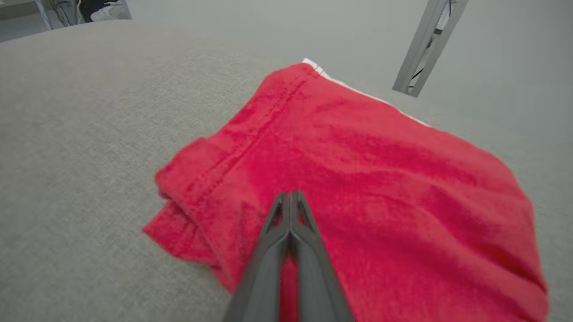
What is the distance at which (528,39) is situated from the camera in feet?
1.26

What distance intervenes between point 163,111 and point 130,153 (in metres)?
0.06

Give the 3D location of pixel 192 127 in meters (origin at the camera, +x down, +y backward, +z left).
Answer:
(-0.043, -0.184, 0.078)

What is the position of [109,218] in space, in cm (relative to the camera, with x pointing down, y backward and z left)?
(2.4, -12.8, 10.3)

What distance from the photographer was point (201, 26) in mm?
717

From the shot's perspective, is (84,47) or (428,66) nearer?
(84,47)

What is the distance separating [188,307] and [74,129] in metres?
0.18

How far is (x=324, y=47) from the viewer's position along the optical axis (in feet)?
1.89

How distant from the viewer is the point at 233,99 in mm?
218

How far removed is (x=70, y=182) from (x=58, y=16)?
88.68 inches

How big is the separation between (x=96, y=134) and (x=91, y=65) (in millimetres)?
152

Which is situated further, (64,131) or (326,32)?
(326,32)

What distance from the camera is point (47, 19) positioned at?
1.51m

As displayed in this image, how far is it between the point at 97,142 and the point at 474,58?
0.65 m

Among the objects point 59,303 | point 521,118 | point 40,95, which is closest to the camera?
point 59,303

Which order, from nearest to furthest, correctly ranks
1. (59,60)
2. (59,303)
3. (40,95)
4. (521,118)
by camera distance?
1. (59,303)
2. (40,95)
3. (59,60)
4. (521,118)

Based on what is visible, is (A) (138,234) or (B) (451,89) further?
(B) (451,89)

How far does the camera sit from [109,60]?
264 millimetres

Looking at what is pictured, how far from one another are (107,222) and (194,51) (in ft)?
0.89

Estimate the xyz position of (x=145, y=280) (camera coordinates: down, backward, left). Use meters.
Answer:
(0.051, -0.109, 0.070)

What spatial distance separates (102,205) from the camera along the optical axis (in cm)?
13.3

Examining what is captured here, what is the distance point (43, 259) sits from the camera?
4.43 inches

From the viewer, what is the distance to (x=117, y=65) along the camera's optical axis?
0.25 meters
